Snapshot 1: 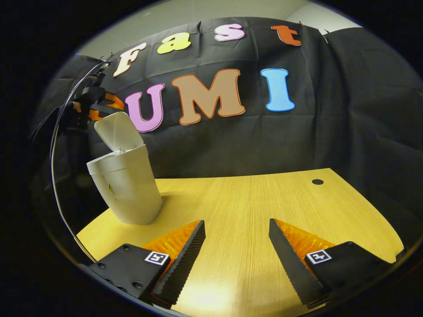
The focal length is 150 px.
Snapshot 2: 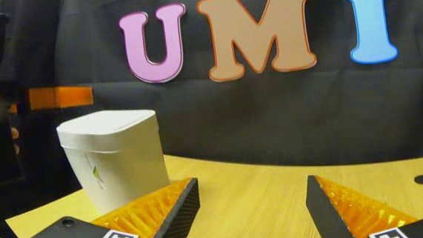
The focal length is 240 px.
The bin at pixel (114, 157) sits 403 mm from the camera.
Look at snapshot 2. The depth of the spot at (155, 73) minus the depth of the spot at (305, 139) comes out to 139 mm.
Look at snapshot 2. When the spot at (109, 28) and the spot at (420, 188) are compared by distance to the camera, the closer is the spot at (420, 188).
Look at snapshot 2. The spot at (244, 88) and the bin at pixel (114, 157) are 465 mm apart.
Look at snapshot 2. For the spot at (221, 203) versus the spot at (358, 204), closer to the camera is the spot at (358, 204).
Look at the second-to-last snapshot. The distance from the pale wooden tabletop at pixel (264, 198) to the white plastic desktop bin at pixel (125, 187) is 441 mm.
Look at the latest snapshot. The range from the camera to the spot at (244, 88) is 733 mm.
